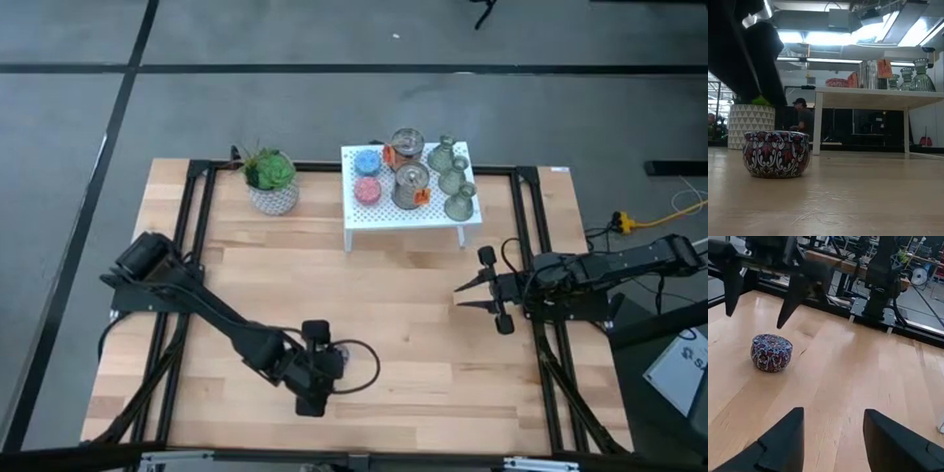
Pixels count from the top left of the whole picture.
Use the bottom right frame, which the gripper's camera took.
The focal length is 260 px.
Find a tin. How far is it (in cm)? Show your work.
Position in the image: (772, 352)
Endpoints: (751, 350), (790, 356)
Apparent span = sqrt((790 - 751)^2 + (356 - 350)^2) = 39 px
Actual span: about 5.8 cm
Depth = focal length * actual span / apparent span = 260 * 5.8 / 39 = 38.7 cm
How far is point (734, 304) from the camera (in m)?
0.389
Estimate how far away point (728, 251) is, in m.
0.363
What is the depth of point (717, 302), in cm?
58.4
